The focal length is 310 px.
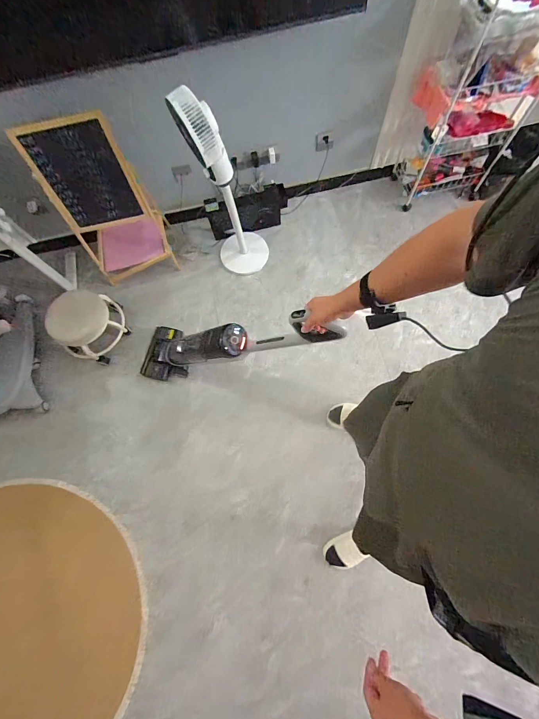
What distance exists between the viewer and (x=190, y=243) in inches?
79.47

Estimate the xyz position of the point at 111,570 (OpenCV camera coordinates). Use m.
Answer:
(-1.027, 1.377, 1.954)

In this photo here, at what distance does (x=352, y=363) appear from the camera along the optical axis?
1.603 meters

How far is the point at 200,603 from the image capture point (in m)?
1.347

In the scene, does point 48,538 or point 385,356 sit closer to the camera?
point 385,356

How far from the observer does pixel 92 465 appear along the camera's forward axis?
1.607 meters

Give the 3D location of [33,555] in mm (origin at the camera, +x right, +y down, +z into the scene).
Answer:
(-1392, 1163, 1788)

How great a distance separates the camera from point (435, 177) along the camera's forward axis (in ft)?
5.899

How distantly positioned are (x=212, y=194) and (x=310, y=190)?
0.618m

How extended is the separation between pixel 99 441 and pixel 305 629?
1.395m

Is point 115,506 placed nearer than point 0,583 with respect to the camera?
Yes

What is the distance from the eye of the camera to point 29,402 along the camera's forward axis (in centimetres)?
168.2

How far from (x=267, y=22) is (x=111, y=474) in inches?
76.37

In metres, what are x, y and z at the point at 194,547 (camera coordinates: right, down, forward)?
(-0.349, 0.885, 1.405)

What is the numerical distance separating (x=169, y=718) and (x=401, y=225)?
8.887 feet

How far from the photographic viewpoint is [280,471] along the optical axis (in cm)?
148.5

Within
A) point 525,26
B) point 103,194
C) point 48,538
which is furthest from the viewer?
point 48,538

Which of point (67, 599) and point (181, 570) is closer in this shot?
point (181, 570)

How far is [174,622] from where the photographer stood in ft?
4.392

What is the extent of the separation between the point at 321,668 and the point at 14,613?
162.2 centimetres

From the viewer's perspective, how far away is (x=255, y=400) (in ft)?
5.256

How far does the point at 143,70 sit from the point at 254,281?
0.971 metres

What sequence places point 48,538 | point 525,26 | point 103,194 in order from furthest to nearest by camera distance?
point 48,538 > point 103,194 > point 525,26
